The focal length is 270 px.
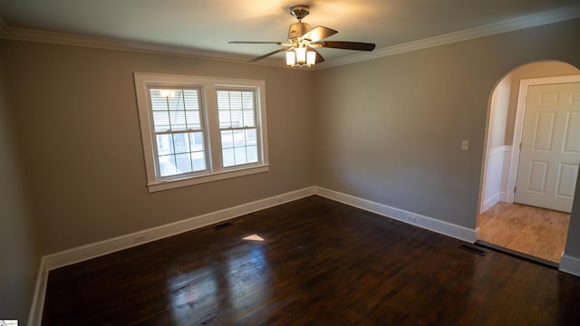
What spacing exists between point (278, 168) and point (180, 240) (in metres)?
2.07

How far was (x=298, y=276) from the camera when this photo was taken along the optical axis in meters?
2.85

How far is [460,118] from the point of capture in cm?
341

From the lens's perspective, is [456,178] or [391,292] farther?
[456,178]

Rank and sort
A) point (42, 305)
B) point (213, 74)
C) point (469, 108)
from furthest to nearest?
1. point (213, 74)
2. point (469, 108)
3. point (42, 305)

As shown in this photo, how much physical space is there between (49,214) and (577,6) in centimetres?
564

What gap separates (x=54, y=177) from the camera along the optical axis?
9.86 feet

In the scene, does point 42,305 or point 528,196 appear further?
point 528,196

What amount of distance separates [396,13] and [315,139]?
3.12 meters

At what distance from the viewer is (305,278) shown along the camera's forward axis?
2.82 metres

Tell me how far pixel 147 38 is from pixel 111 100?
86 cm

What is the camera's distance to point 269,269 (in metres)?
2.99

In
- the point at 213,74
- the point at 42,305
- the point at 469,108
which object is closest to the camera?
the point at 42,305

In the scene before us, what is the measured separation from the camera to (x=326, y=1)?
2.16 m

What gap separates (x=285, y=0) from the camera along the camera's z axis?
7.03ft

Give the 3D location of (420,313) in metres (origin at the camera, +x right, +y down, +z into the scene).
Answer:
(1.10, 1.28, 2.30)

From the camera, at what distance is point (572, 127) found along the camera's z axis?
412 cm

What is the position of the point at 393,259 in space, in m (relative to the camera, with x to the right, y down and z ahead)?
(1.20, 1.12, 3.14)

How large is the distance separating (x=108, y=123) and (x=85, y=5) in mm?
1458

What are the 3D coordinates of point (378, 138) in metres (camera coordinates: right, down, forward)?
(1.43, -0.40, 4.38)

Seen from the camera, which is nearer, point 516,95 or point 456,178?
point 456,178

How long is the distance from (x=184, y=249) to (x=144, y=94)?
6.68 ft

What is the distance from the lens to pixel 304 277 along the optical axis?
2.83 metres
